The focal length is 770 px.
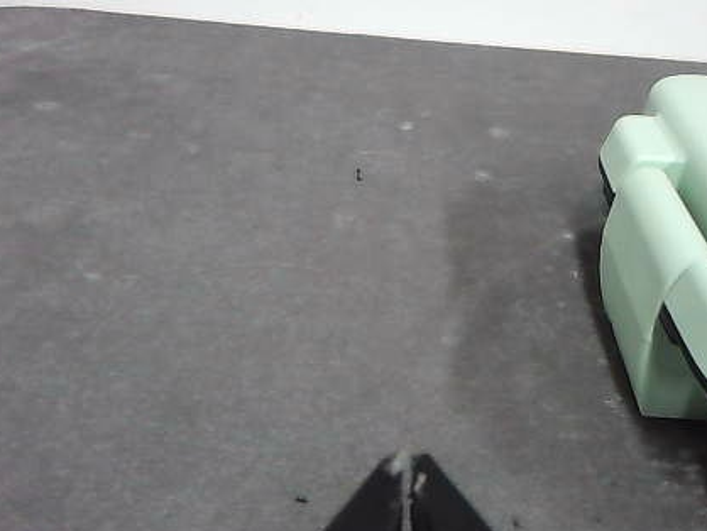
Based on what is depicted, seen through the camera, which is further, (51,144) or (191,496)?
(51,144)

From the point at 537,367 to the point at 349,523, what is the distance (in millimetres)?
235

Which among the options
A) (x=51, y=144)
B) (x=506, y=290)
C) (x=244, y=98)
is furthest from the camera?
(x=244, y=98)

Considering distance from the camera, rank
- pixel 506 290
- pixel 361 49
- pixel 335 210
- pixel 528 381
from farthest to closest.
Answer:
pixel 361 49 > pixel 335 210 > pixel 506 290 > pixel 528 381

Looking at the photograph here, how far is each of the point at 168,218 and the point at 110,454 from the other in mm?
162

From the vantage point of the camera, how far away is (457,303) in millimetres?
354

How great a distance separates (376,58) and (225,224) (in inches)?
11.51

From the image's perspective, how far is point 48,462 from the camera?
0.268m

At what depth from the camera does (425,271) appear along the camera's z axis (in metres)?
0.375

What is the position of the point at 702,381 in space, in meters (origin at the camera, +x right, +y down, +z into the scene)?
(0.105, 0.035, 0.225)

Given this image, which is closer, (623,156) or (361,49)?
(623,156)

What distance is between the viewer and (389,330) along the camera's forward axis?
335 mm

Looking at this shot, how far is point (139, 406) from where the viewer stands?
0.955 ft

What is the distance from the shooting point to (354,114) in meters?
0.536

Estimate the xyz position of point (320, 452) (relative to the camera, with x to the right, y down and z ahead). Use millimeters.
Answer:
(-12, 67, 274)

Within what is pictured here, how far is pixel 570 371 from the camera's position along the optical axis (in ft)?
1.039

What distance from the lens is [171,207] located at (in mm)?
416

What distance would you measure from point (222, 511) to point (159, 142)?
28.7 cm

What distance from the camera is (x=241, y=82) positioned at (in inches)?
22.77

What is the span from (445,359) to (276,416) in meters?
0.077

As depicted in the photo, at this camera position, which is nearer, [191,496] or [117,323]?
[191,496]

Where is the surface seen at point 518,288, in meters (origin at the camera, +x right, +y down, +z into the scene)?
(0.080, 0.011, 0.367)
